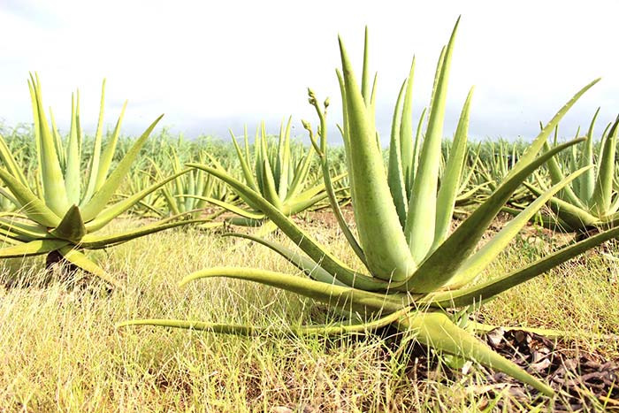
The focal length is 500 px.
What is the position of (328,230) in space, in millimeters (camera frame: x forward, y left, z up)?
(4926, -189, -237)

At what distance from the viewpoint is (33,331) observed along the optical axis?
2.13 metres

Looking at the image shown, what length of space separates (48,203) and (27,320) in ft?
2.50

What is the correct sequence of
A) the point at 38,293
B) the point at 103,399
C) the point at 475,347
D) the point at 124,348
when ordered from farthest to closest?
the point at 38,293 > the point at 124,348 > the point at 103,399 > the point at 475,347

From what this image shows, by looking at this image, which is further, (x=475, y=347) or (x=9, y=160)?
(x=9, y=160)

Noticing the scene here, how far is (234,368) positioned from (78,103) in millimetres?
2105

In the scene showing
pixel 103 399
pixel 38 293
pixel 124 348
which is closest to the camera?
pixel 103 399

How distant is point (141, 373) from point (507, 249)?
8.80 feet

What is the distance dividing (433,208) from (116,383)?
1.24 meters

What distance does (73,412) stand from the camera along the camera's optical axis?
1.53 m

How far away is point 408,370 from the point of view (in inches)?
68.7

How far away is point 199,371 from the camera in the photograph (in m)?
1.74

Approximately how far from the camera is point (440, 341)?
58.9 inches

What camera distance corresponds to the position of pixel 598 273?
2.79 meters

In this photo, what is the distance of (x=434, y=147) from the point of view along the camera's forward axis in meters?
1.63

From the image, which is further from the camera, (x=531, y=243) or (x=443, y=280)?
(x=531, y=243)

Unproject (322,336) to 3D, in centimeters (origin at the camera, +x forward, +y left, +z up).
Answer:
(186, -5, -49)

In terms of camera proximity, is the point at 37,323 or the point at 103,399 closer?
the point at 103,399

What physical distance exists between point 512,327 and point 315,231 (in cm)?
302

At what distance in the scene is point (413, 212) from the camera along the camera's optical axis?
5.40 feet

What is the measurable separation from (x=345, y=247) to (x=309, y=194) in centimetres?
90

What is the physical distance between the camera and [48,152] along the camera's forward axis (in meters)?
2.65

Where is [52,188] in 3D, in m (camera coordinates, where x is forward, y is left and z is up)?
(2.69, 1.39, 0.10)
